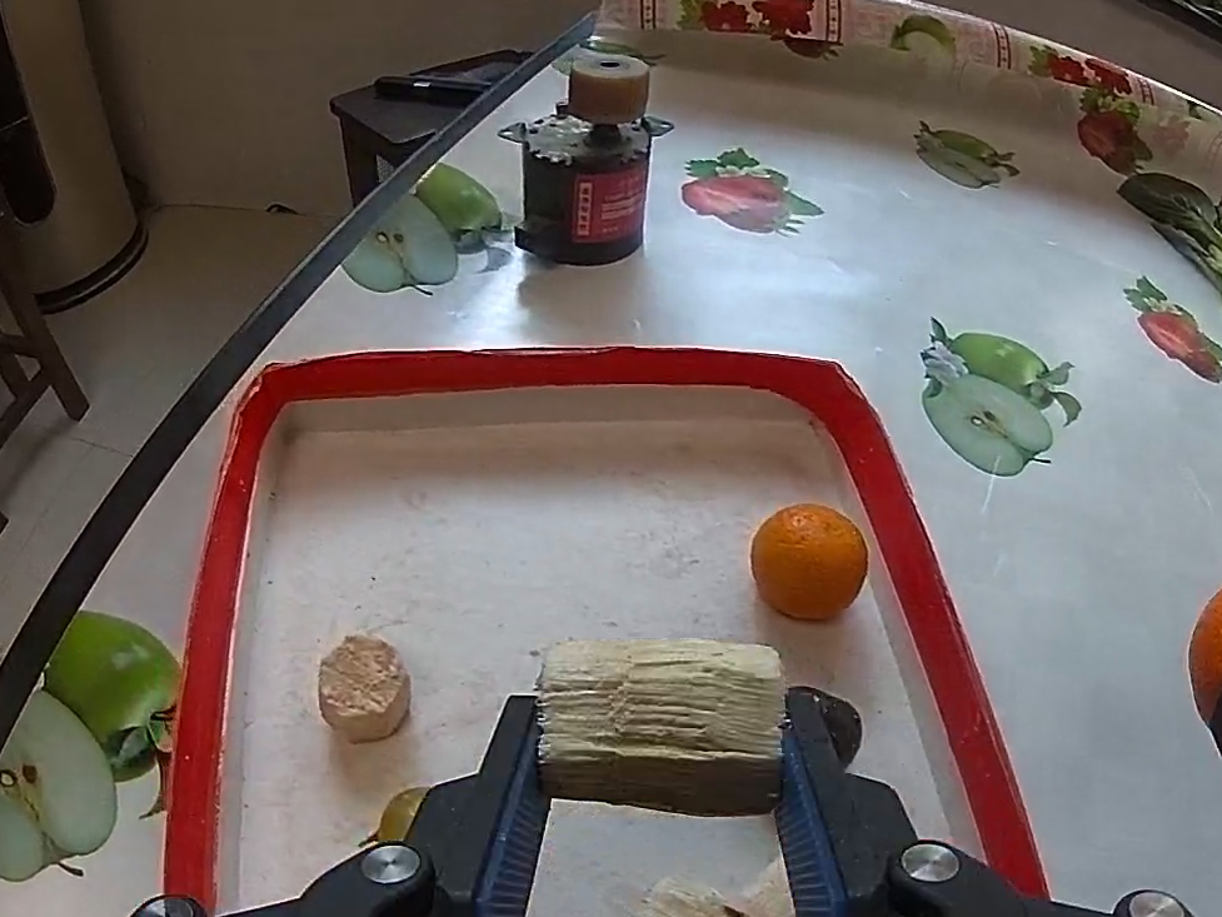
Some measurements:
Input: Measured side to side, is the beige ridged block larger than 8 centimeters? Return JSON.
Output: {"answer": false}
Input: I'm trying to tell which is farther from the camera, the red-rimmed tray or the leafy green vegetable. Return JSON.
Output: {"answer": "leafy green vegetable"}
Input: I'm trying to tell which is farther from the camera, the beige ridged block or the fruit-print cloth. Return JSON.
Output: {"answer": "fruit-print cloth"}
